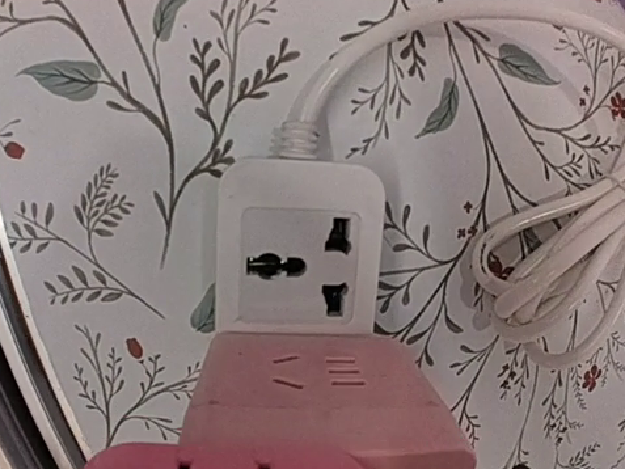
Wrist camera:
Planning a pinch grasp on the white plug at (300, 222): how wide is it? I need it in cm. About 4.7 centimetres
which one closer to camera, the pink adapter cube at (350, 392) or the white plug at (300, 222)? The pink adapter cube
